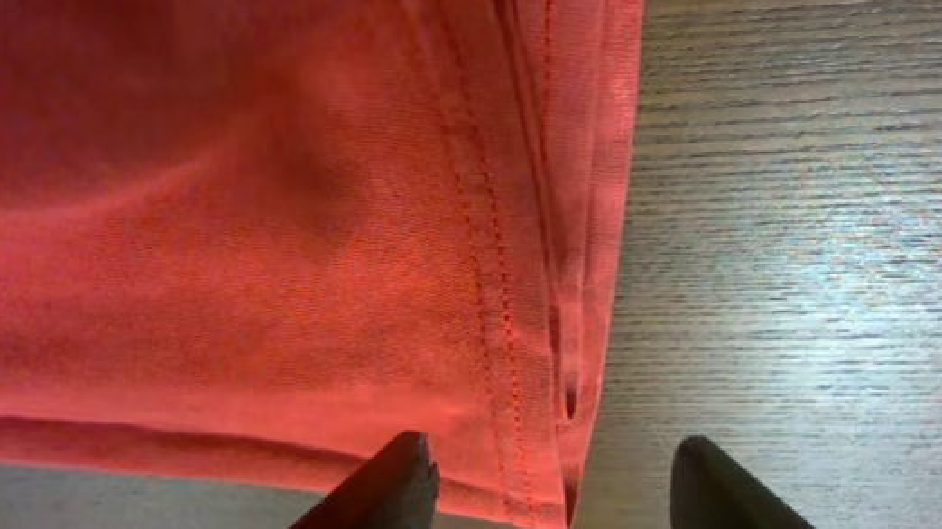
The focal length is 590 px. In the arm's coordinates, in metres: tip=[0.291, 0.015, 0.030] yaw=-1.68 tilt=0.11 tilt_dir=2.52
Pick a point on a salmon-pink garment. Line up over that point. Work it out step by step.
Salmon-pink garment: pixel (305, 109)
Where the gripper would land: (559, 339)
Offset right in the image ≈ -0.045 m
Offset up in the image ≈ 0.047 m
Image right, in the arm's axes = (cos(yaw), sin(yaw)) = (cos(-1.68), sin(-1.68)) = (-0.109, -0.994)
Image up, in the arm's axes = (-sin(yaw), cos(yaw)) = (0.994, -0.109)
Move = offset right * image right + offset up * image up = -0.045 * (-0.109, -0.994) + 0.047 * (0.994, -0.109) = (0.052, 0.040) m
Target = tip + move = (0.291, 0.015) + (0.052, 0.040) = (0.343, 0.055) m
Distance to move = sqrt(0.052^2 + 0.040^2) = 0.066 m
Already lined up (within 0.02 m)? 0.066 >= 0.02, so no
